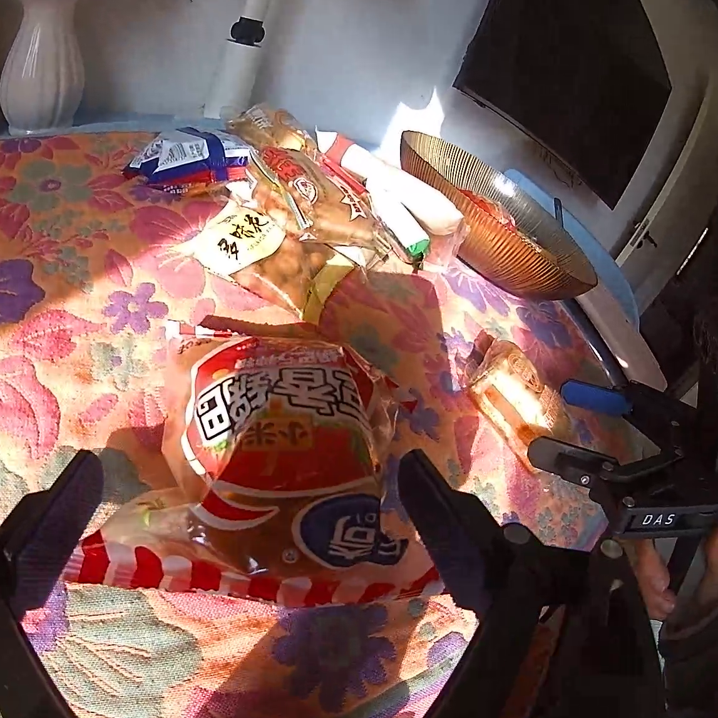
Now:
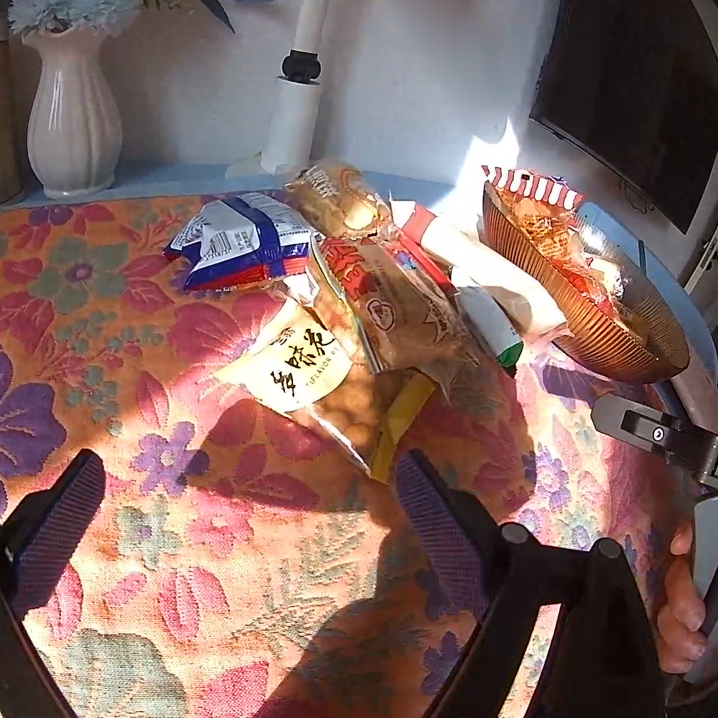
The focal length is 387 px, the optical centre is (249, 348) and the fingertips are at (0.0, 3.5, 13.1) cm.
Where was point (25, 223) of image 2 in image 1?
out of view
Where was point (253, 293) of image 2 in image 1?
[200, 200]
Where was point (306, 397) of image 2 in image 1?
[247, 259]
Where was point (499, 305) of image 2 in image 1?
[408, 209]
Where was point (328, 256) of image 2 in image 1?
[265, 157]
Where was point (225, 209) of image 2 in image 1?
[179, 133]
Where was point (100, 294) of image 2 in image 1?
[69, 199]
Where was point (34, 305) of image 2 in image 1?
[12, 207]
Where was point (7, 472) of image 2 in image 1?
out of view
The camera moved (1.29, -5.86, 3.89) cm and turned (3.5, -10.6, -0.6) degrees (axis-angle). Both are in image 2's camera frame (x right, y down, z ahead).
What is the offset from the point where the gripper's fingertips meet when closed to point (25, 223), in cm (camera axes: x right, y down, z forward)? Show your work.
Same point in image 1: out of view, so can't triangulate
Depth ≈ 26.8 cm
Right of the camera ≈ -18.4 cm
Down from the camera ≈ -10.2 cm
From the fingertips = (right, down, depth) − fingertips = (-18.4, -10.2, 26.8) − (0.0, 3.5, 13.1) = (-18.4, -13.7, 13.7) cm
Would closing now pinch that exact spot? no
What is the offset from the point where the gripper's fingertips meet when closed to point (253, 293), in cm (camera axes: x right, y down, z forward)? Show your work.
Same point in image 1: (200, 200)
Lens distortion: too large to triangulate
Depth ≈ 24.6 cm
Right of the camera = (x − centre x) × depth / focal length = (253 − 249) × 24.6 / 387 = 0.3 cm
Down from the camera = (y − centre y) × depth / focal length = (293 − 348) × 24.6 / 387 = -3.5 cm
From the fingertips = (right, down, depth) − fingertips = (0.3, -3.5, 24.6) − (0.0, 3.5, 13.1) = (0.3, -7.0, 11.5) cm
Would closing now pinch that exact spot? no
